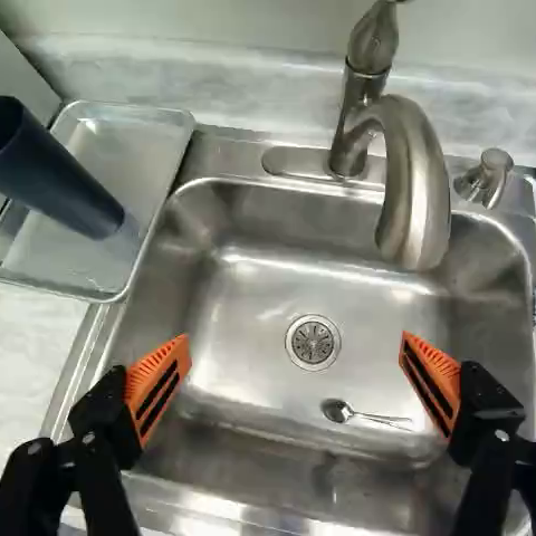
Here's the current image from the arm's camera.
- How much is the width of the drain?
- 112mm.
- How much distance lies between the spoon and the drain, point to point?
- 131mm.
- How far into the scene is the spoon, counting from the camera?
- 502mm.
- In this picture, how far from the camera is the drain?
- 547mm.
